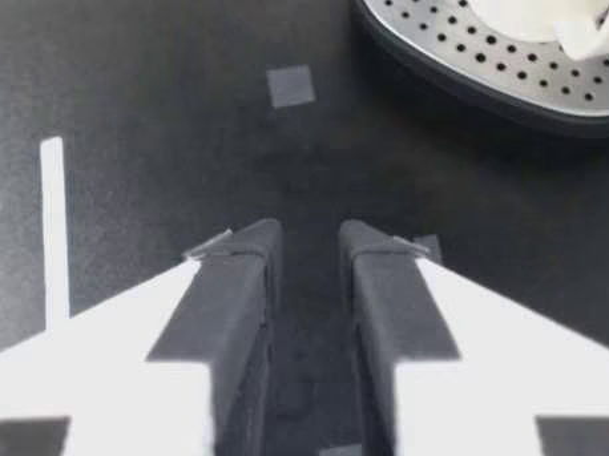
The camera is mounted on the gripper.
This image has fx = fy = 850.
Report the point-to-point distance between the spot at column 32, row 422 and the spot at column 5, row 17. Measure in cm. 36.9
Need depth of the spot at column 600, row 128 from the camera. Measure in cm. 34.0
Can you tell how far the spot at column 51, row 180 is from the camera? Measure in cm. 36.4
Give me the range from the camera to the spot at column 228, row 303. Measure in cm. 8.5
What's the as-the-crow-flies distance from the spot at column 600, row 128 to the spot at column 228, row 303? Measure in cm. 28.9
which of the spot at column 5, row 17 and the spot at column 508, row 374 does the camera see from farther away spot at column 5, row 17
